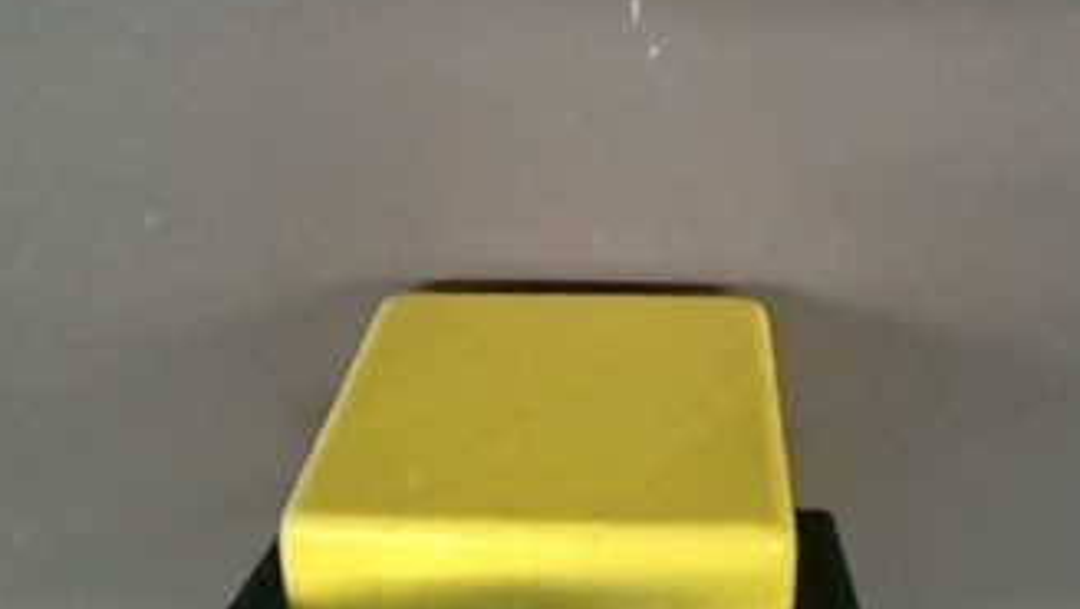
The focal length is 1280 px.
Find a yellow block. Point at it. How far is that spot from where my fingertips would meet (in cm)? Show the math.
Where the fingertips would meet: at (569, 581), depth ≈ 16.4 cm
Yellow block: at (538, 521), depth ≈ 12.1 cm
Forward = object depth − fingertip depth = 12.1 − 16.4 = -4.3 cm
Right of the fingertips ≈ 0.0 cm
Down from the fingertips ≈ -2.1 cm
Distance = √(forward² + right² + down²) = √((-4.3)² + 0.0² + (-2.1)²) = 4.8 cm
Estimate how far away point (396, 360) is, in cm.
15.0
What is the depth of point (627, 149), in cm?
16.3
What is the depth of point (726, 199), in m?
0.165
